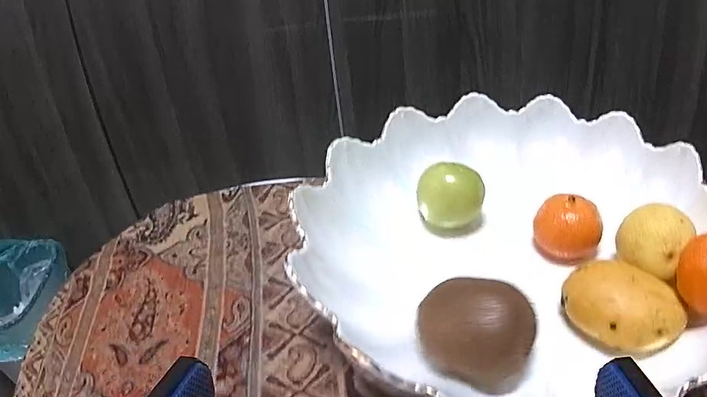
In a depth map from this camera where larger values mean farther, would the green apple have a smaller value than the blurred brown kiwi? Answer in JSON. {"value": "no"}
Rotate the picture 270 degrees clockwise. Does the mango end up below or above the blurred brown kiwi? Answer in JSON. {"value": "above"}
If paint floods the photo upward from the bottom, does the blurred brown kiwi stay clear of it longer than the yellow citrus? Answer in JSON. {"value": "no"}
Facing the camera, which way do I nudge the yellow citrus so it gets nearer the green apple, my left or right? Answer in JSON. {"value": "right"}
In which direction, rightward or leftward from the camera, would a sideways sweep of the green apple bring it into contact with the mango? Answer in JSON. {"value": "rightward"}
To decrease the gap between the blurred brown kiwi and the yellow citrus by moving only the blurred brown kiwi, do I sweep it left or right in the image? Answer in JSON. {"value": "right"}
